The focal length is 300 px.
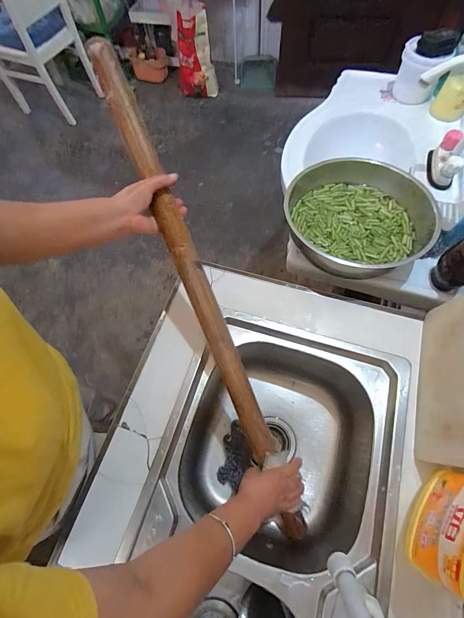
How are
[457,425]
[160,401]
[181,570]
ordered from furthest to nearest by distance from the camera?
[160,401] > [457,425] > [181,570]

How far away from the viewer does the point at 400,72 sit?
2.928 feet

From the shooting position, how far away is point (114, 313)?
57.78 inches

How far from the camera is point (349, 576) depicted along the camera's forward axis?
0.279m

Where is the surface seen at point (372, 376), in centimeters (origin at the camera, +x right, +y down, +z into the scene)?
(26.5, 12.7, 57.2)

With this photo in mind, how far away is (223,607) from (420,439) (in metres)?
0.476

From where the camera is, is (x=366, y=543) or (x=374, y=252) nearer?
(x=366, y=543)

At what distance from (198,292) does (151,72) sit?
2.414 m

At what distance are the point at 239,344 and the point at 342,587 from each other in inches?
16.07

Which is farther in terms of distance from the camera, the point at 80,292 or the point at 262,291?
the point at 80,292

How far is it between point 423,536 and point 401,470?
10.0 centimetres

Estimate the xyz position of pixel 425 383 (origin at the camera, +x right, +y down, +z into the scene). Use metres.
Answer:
(0.337, 0.130, 0.529)

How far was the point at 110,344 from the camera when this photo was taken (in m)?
1.374

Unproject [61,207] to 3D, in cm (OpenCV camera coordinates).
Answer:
(-23.8, -14.1, 42.0)

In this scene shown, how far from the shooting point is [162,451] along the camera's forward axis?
516 millimetres

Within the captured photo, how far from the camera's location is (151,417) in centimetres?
61.7

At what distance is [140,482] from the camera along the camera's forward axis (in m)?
0.502

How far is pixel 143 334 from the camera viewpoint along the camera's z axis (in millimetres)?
1443

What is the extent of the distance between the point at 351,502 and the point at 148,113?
2577 mm

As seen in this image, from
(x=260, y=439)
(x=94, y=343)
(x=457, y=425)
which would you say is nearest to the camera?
(x=457, y=425)

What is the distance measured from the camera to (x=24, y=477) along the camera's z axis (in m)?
0.267

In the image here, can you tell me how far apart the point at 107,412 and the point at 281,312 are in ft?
2.219

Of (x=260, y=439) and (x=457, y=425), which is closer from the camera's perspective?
(x=457, y=425)
